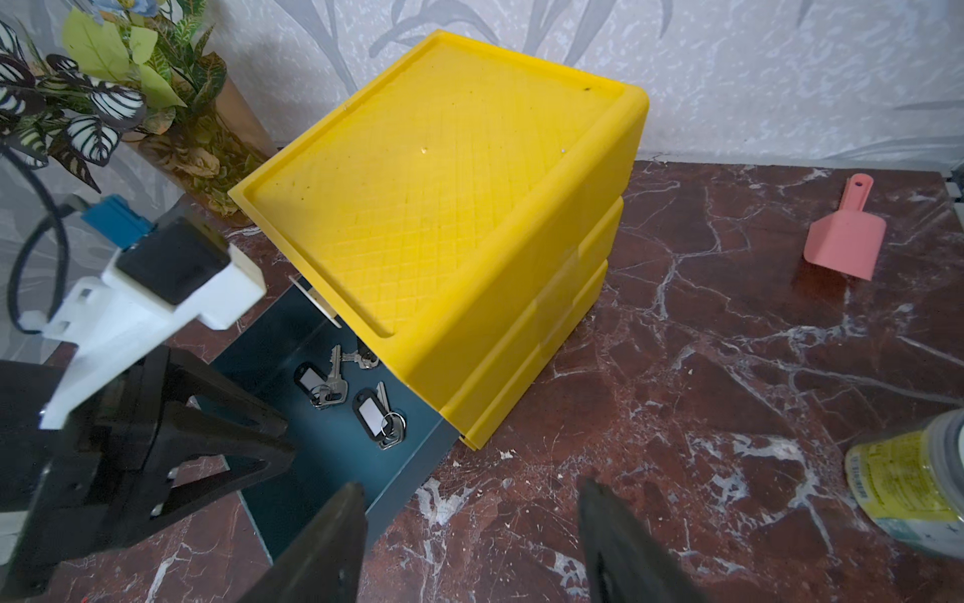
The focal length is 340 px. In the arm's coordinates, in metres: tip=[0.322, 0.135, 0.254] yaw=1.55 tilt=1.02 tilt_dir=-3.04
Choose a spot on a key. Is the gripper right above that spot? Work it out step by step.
Key: pixel (336, 384)
Spot straight below the gripper: (530, 516)
Offset right in the picture: about -0.162 m
Offset up in the picture: about 0.096 m
Picture right, in the arm's axes = (cos(yaw), sin(yaw)) = (cos(1.55), sin(1.55)) = (0.021, 1.000)
Picture up, in the arm's axes = (-sin(yaw), cos(yaw)) = (-1.000, 0.021)
Move = offset right * picture right + offset up * picture up = -0.162 * (0.021, 1.000) + 0.096 * (-1.000, 0.021) = (-0.099, -0.160) m
Goal = tip + move = (0.322, 0.135) + (-0.099, -0.160) = (0.223, -0.025) m
Length of the move = sqrt((-0.099)^2 + (-0.160)^2) = 0.188 m
Lined up (within 0.02 m)? 0.188 >= 0.02, so no
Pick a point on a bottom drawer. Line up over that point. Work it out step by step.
Bottom drawer: pixel (292, 335)
Spot straight below the gripper: (530, 516)
Offset right in the picture: about -0.209 m
Offset up in the picture: about 0.138 m
Picture right, in the arm's axes = (cos(yaw), sin(yaw)) = (cos(1.55), sin(1.55)) = (0.021, 1.000)
Picture up, in the arm's axes = (-sin(yaw), cos(yaw)) = (-1.000, 0.021)
Move = offset right * picture right + offset up * picture up = -0.209 * (0.021, 1.000) + 0.138 * (-1.000, 0.021) = (-0.142, -0.206) m
Goal = tip + move = (0.322, 0.135) + (-0.142, -0.206) = (0.180, -0.071) m
Length of the move = sqrt((-0.142)^2 + (-0.206)^2) = 0.250 m
Lined up already (within 0.02 m)? 0.250 >= 0.02, so no
